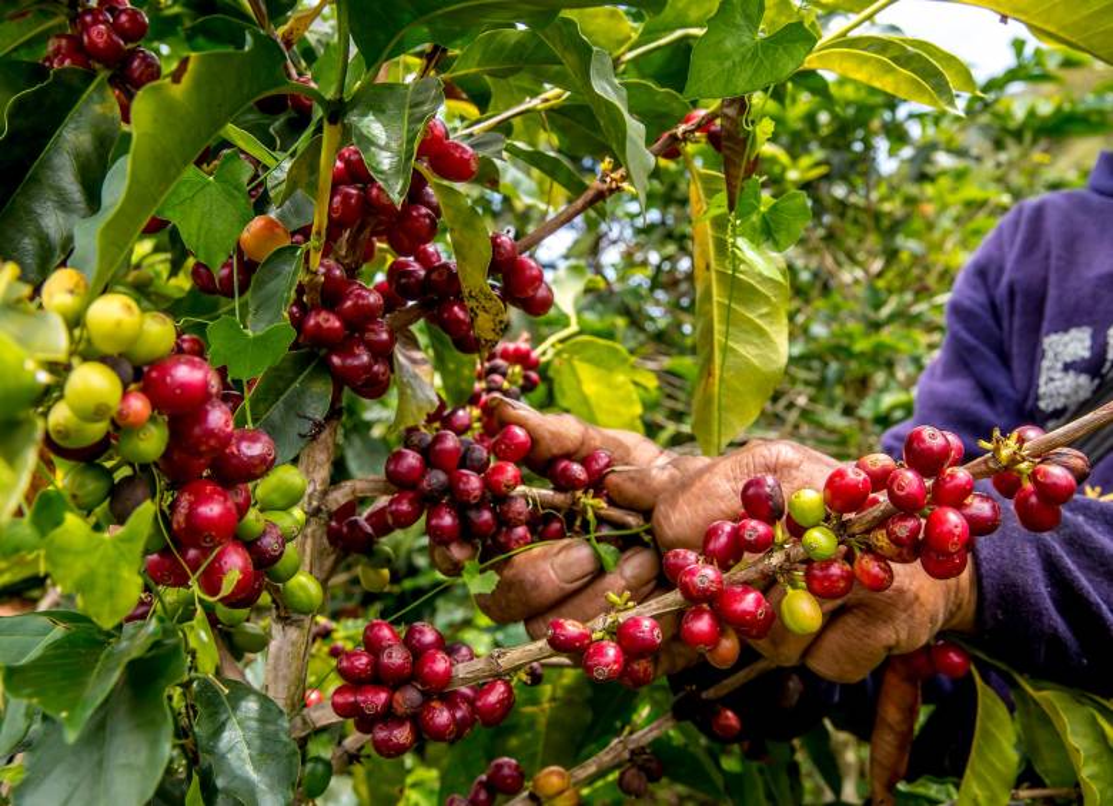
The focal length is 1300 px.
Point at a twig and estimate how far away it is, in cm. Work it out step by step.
Position in the image: (607, 186)
Opposite edges: (518, 248), (717, 107)
Size in the image = √((717 - 518)² + (248 - 107)²) = 244 px
Real size ≈ 8.0 cm
Depth = focal length × real size / size in the image = 1300 × 8.0 / 244 = 42.6 cm
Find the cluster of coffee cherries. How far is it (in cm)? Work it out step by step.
Position in the image: (413, 689)
Opposite edges: (337, 672), (511, 708)
Size in the image = √((511 - 337)² + (708 - 672)²) = 178 px
Real size ≈ 5.4 cm
Depth = focal length × real size / size in the image = 1300 × 5.4 / 178 = 39.4 cm
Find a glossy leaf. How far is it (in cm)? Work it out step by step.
Position in the image: (732, 323)
Opposite edges: (718, 174), (738, 434)
Size in the image = √((738 - 718)² + (434 - 174)²) = 261 px
Real size ≈ 9.9 cm
Depth = focal length × real size / size in the image = 1300 × 9.9 / 261 = 49.3 cm
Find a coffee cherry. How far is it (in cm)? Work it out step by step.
Position in the image: (180, 384)
Opposite edges: (143, 387), (219, 380)
Size in the image = √((219 - 143)² + (387 - 380)²) = 76 px
Real size ≈ 1.8 cm
Depth = focal length × real size / size in the image = 1300 × 1.8 / 76 = 30.8 cm
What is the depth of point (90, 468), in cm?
31.9
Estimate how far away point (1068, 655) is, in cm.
45.5
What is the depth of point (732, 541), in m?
0.39
